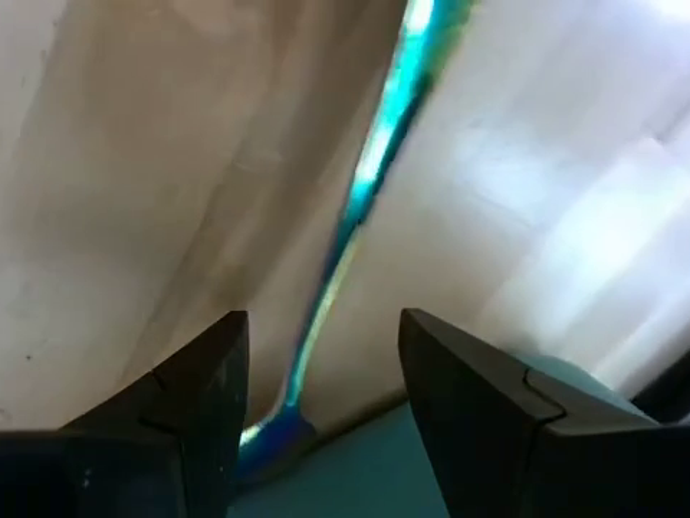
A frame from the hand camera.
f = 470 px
(1) If the items were listed from top to bottom as they appear in the image, would the teal-handled spoon at x=371, y=158 come before the handle at x=318, y=311?
(A) yes (B) no
Solution: (A) yes
(2) Going from the bottom of the image toward the top, which do you get to later: the teal-handled spoon at x=371, y=158 or the handle at x=318, y=311?
(A) the teal-handled spoon (B) the handle
Solution: (A) the teal-handled spoon
